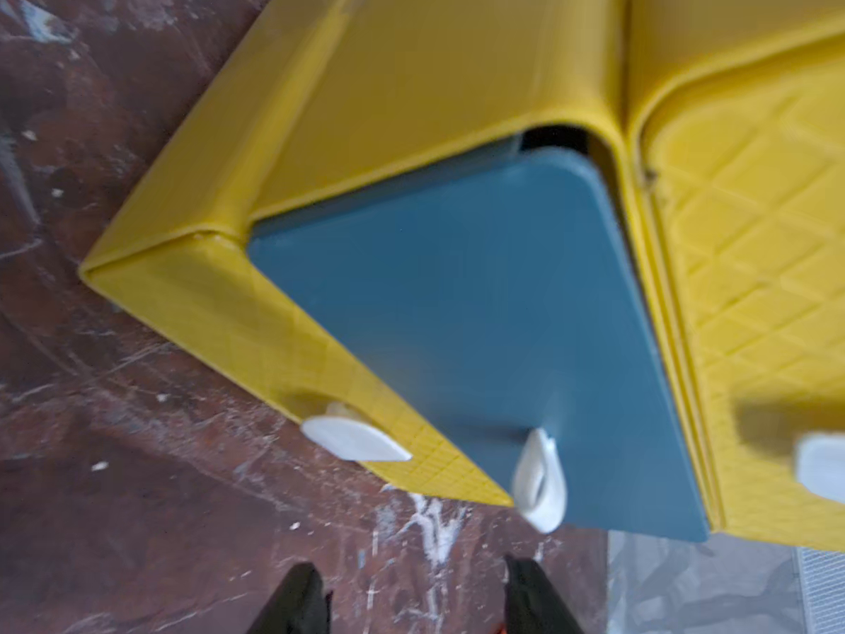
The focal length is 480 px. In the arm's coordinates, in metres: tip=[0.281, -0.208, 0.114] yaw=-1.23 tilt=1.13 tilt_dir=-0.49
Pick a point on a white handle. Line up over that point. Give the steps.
White handle: at (538, 481)
Going straight down, the gripper lands at: (136, 523)
Gap right in the image: about 0.042 m
Gap up in the image: about 0.015 m
Image right, in the arm's axes = (cos(yaw), sin(yaw)) = (cos(-1.23), sin(-1.23)) = (0.334, -0.942)
Image up, in the arm's axes = (-sin(yaw), cos(yaw)) = (0.942, 0.334)
Move = gap right * image right + gap up * image up = 0.042 * (0.334, -0.942) + 0.015 * (0.942, 0.334) = (0.028, -0.035) m
Goal = tip + move = (0.281, -0.208) + (0.028, -0.035) = (0.309, -0.243) m
Distance to move = sqrt(0.028^2 + (-0.035)^2) = 0.045 m
Lined up to begin with (within 0.02 m)? 0.045 >= 0.02, so no
